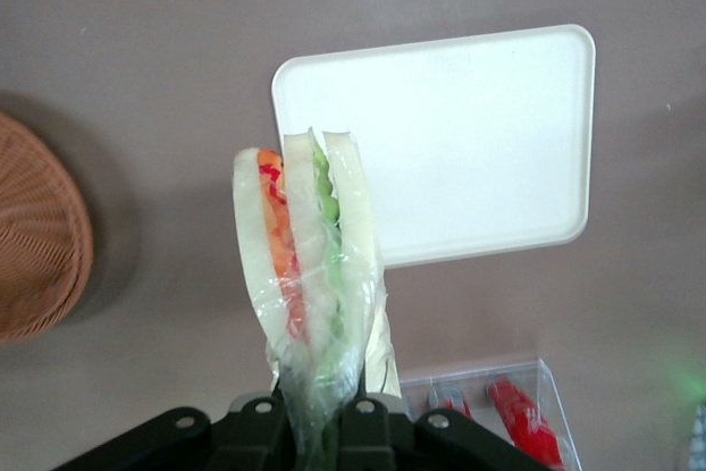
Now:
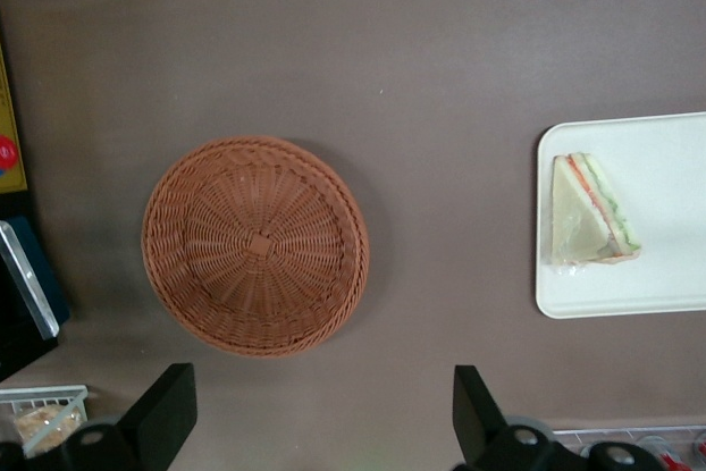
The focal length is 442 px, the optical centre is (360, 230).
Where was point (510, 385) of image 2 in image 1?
hidden
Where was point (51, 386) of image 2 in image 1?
out of view
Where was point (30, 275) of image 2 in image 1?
out of view
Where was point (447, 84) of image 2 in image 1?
[157, 18]
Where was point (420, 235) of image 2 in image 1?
[164, 195]
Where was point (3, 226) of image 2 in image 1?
out of view
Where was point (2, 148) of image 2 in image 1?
out of view
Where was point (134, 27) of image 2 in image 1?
out of view
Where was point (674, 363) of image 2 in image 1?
[458, 309]
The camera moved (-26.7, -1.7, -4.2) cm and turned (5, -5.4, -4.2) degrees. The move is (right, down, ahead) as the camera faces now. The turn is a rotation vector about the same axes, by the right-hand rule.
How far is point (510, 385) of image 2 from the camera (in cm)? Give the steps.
Match in image 1: hidden, so can't triangulate
Depth by eye ~ 64.8 cm
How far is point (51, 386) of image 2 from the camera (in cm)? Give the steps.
Match in image 1: out of view, so can't triangulate
Depth by eye ~ 68.3 cm
